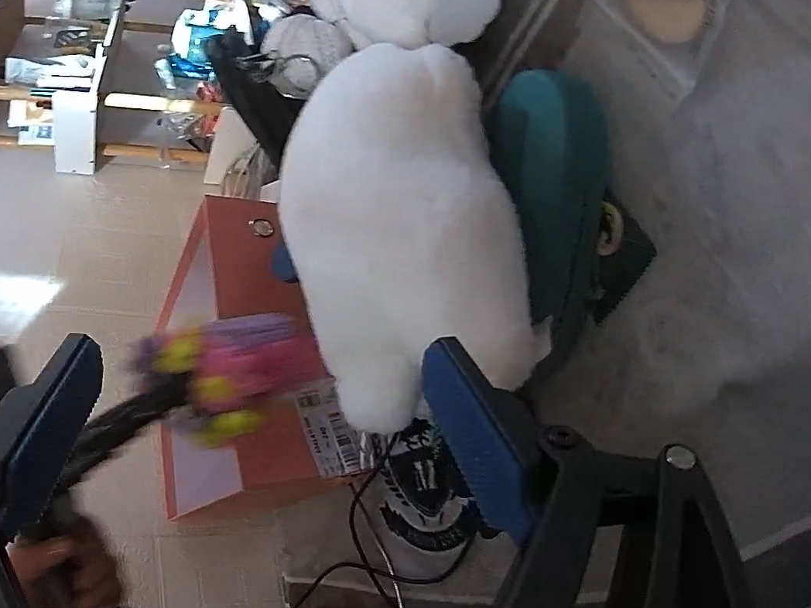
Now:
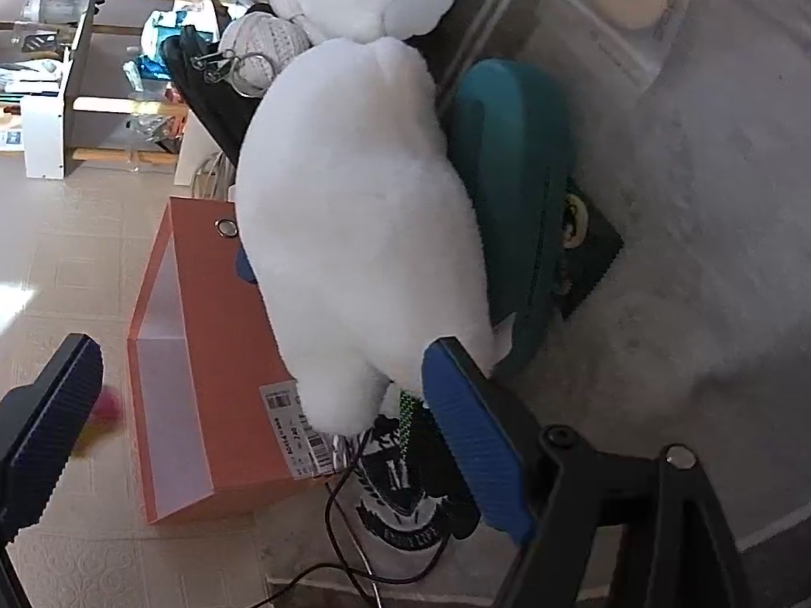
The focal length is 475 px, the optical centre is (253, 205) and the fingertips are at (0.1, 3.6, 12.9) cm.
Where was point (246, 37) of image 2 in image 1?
[291, 39]
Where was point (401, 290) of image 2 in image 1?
[448, 291]
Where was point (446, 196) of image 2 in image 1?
[492, 201]
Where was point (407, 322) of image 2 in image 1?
[453, 322]
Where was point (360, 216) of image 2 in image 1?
[408, 218]
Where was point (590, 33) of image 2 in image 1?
[628, 46]
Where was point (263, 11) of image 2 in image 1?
[306, 14]
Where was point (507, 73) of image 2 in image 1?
[549, 82]
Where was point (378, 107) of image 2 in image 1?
[426, 112]
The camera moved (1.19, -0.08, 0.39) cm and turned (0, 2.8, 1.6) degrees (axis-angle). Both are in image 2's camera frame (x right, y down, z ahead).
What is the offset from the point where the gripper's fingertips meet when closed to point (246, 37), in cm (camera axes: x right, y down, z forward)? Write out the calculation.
Match in image 1: (291, 39)
Lens distortion: too large to triangulate
Depth by eye ≈ 29.8 cm
Right of the camera ≈ -0.5 cm
Down from the camera ≈ -11.0 cm
From the fingertips = (right, down, depth) - fingertips = (-0.5, -11.0, 29.8) - (0.1, 3.6, 12.9) = (-0.6, -14.6, 16.9) cm
If I closed now, would that point be between the fingertips? no
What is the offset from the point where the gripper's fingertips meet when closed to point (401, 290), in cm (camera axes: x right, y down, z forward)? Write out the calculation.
Match in image 1: (448, 291)
Lens distortion: too large to triangulate
Depth by eye ≈ 16.8 cm
Right of the camera ≈ 5.5 cm
Down from the camera ≈ 3.1 cm
From the fingertips = (right, down, depth) - fingertips = (5.5, 3.1, 16.8) - (0.1, 3.6, 12.9) = (5.4, -0.5, 3.9) cm
If I closed now, would that point be between the fingertips? no
